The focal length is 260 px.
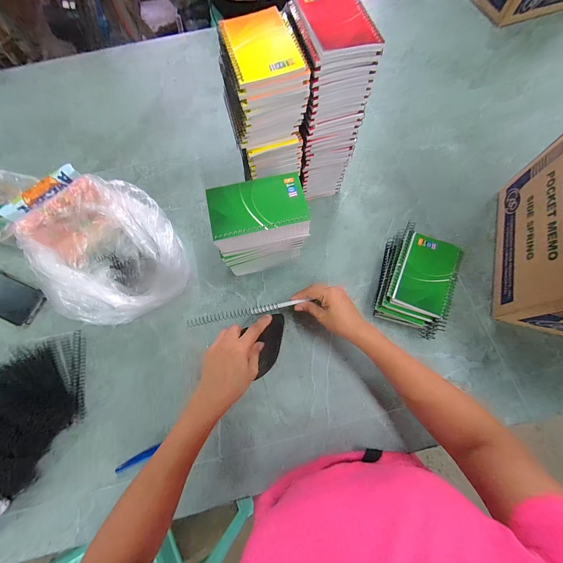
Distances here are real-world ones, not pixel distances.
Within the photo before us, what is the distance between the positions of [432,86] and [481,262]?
52.5cm

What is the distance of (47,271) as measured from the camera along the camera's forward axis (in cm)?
44.5

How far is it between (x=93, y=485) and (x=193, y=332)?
29.3cm

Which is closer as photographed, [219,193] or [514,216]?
[219,193]

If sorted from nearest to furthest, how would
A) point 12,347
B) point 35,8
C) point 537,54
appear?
1. point 12,347
2. point 537,54
3. point 35,8

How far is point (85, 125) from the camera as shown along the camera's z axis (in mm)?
703

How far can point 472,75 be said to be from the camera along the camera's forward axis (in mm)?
695

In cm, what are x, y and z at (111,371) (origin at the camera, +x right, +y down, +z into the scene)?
(-31.6, 16.6, 47.5)

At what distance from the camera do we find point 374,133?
64.0 centimetres

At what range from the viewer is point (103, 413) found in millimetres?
454

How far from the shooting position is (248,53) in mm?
318

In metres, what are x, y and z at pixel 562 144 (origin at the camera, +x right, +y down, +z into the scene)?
(0.457, -0.223, 0.417)

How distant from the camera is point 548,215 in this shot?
1.309 feet

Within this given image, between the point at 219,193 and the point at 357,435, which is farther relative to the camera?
the point at 357,435

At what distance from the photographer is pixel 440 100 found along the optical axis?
0.673m

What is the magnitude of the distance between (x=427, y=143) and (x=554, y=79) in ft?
1.204

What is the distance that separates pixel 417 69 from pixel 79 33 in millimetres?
1422

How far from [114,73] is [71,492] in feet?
3.372

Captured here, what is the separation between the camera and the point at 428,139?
2.059 feet

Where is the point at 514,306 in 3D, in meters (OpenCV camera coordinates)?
(0.395, 0.042, 0.433)

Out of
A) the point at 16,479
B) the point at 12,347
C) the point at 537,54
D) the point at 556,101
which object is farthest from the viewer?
the point at 537,54

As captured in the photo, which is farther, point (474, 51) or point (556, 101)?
point (474, 51)

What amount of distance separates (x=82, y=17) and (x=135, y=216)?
1.357 metres
